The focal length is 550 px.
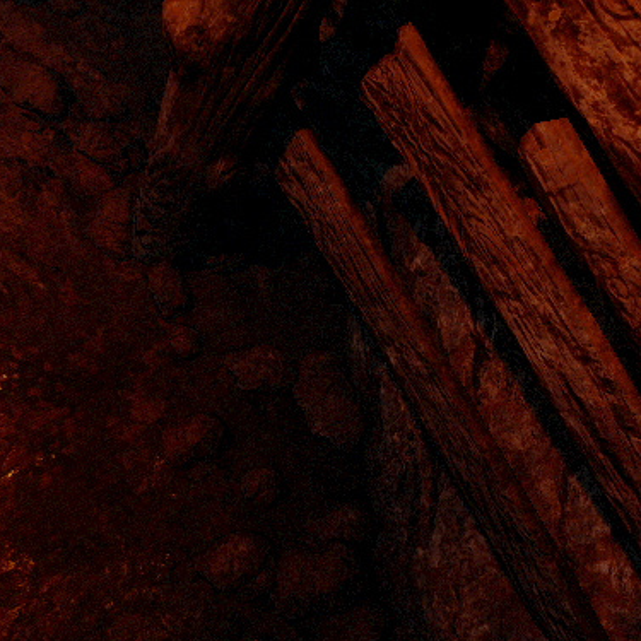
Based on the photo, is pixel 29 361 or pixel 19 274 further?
pixel 19 274

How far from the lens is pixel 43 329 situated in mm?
2211

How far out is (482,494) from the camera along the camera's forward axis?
6.06ft

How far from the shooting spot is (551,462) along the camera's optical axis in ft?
6.43

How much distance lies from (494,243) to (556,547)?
1.04m

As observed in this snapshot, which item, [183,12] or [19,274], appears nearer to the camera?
[183,12]

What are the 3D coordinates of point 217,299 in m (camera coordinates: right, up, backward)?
(-0.51, 0.09, -2.72)

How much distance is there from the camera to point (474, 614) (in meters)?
2.07

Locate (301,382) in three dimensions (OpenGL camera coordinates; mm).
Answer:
(-91, -307, -2660)

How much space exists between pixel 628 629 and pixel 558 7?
1.80m

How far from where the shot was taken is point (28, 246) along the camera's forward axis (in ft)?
7.76

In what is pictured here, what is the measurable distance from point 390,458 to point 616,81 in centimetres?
191

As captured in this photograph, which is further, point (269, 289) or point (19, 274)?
point (269, 289)

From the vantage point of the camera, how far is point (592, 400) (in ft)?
4.69

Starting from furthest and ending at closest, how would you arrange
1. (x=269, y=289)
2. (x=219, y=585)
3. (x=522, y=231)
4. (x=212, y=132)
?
1. (x=269, y=289)
2. (x=219, y=585)
3. (x=212, y=132)
4. (x=522, y=231)

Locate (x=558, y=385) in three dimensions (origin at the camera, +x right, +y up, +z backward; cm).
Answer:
(66, -18, -149)

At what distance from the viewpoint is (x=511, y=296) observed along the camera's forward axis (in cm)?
151

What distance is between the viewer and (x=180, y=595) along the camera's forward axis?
7.01ft

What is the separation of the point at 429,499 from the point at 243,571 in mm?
869

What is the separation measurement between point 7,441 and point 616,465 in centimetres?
201

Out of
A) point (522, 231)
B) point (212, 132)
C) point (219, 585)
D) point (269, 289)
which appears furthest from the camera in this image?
point (269, 289)

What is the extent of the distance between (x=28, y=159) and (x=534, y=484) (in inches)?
101

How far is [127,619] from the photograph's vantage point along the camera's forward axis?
80.1 inches
